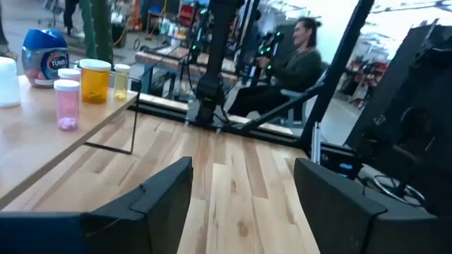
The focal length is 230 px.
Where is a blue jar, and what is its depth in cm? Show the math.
Pixel: (43, 54)
Endpoints: (44, 30), (46, 80)
Apparent size = √((46 - 44)² + (80 - 30)²) = 50 px
Actual size ≈ 7.9 cm
Depth = focal length · actual size / apparent size = 230 · 7.9 / 50 = 36.3 cm
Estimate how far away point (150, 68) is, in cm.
173.6
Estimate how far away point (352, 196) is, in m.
0.067
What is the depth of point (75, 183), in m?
0.411
